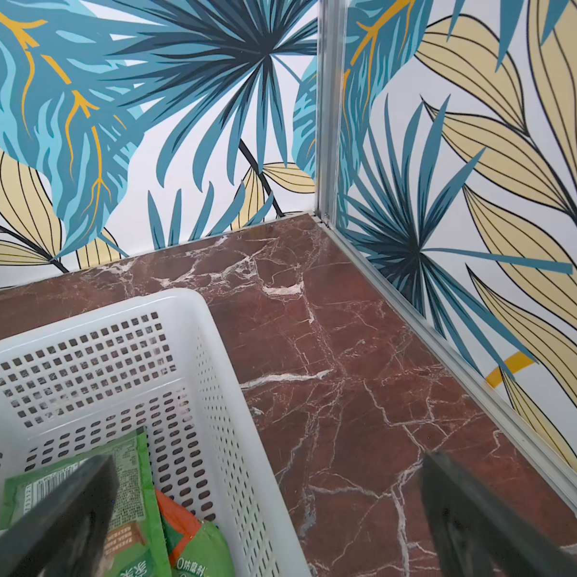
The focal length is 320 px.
EE-frame delta to the packet near column 198, row 547:
Left: 56 mm; down: 208 mm; forward: 83 mm.
